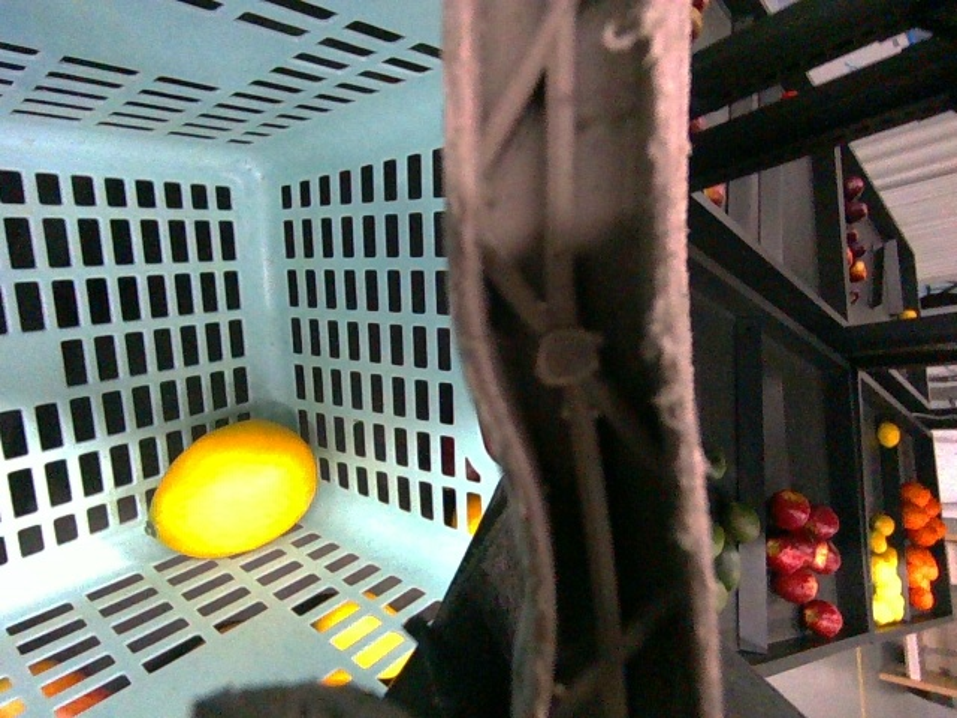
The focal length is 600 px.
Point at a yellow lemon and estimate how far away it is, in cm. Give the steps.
Position in the image: (232, 485)
Endpoints: (205, 436), (261, 547)
Span in the image = √((261 - 205)² + (547 - 436)²) = 124 px
Actual span ≈ 6.2 cm
Depth = focal length × actual span / span in the image = 600 × 6.2 / 124 = 30.0 cm
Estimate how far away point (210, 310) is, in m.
0.31
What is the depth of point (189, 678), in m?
0.23
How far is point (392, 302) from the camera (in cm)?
28.9
